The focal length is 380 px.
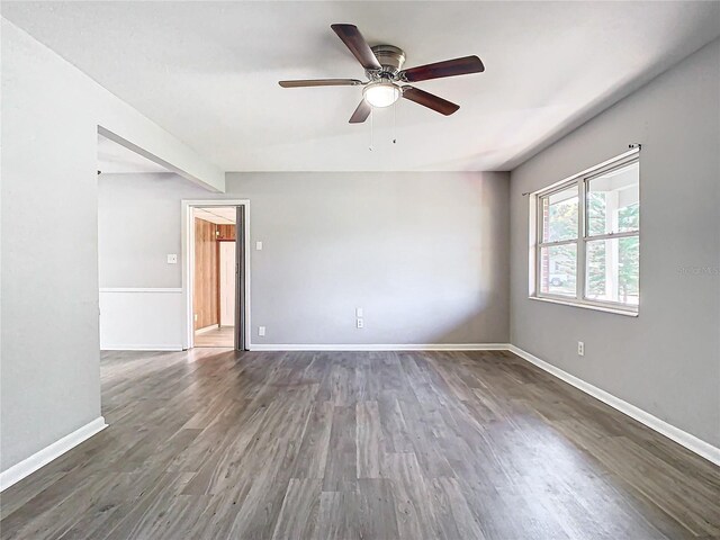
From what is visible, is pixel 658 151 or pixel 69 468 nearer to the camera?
pixel 69 468

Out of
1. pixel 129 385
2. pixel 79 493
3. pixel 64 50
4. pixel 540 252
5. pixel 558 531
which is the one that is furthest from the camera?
pixel 540 252

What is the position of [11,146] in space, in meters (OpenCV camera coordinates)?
(-1.84, -0.65, 2.02)

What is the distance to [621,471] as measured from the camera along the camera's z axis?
207 centimetres

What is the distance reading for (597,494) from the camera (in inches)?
73.4

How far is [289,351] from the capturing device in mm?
5148

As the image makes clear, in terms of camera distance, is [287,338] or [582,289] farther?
[287,338]

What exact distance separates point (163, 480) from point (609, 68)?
11.9 ft

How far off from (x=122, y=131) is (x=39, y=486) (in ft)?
7.93

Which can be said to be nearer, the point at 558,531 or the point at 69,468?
the point at 558,531

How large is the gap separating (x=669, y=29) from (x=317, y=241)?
3.96 metres

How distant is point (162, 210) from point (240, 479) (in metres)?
4.27

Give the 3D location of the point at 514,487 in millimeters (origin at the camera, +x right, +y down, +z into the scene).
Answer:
(781, 1099, 1932)

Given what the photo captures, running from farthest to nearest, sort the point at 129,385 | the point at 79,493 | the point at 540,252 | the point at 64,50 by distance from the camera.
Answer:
the point at 540,252 > the point at 129,385 > the point at 64,50 > the point at 79,493

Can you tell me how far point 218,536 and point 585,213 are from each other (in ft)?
12.6

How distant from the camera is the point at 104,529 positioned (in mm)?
1630

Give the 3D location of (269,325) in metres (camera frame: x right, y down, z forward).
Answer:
(-1.23, 0.76, 5.20)

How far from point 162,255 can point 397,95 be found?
419 centimetres

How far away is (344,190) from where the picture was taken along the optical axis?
520cm

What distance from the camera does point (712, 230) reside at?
2.24 metres

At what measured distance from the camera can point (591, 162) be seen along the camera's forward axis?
134 inches

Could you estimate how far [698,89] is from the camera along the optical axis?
7.62 ft

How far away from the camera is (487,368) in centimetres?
429
